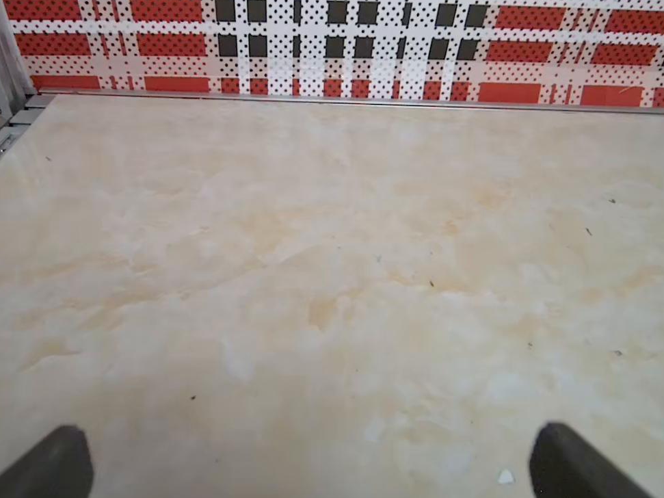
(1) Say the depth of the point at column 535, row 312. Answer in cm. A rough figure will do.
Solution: roughly 28 cm
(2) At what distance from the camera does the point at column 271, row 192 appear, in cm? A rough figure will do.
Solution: roughly 34 cm
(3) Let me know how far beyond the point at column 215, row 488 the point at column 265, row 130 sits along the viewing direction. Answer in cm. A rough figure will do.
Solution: roughly 19 cm
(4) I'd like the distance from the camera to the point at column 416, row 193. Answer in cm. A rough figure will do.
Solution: roughly 35 cm
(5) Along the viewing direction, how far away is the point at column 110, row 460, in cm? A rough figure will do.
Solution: roughly 21 cm
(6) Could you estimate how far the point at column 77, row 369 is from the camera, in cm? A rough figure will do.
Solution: roughly 23 cm
